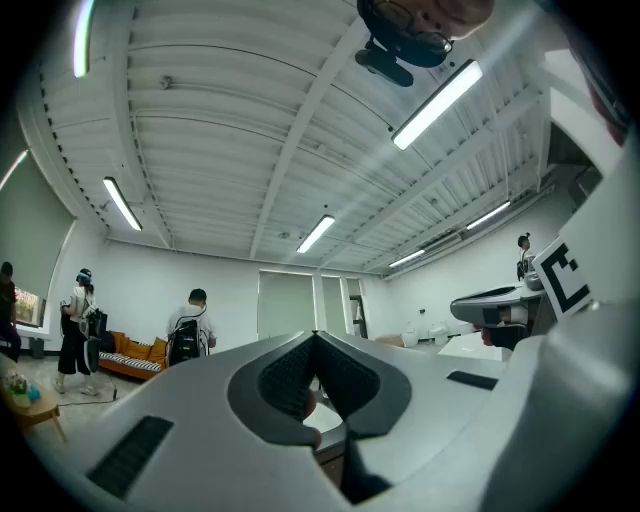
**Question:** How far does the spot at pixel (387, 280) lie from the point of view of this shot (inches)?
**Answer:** 233.7

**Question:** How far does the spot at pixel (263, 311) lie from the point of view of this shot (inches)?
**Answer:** 129.2

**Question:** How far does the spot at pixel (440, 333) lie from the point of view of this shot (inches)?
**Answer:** 131.1

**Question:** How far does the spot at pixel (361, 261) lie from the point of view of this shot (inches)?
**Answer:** 188.7

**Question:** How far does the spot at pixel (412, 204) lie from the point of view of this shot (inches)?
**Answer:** 96.2

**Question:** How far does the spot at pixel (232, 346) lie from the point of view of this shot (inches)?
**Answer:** 102.1

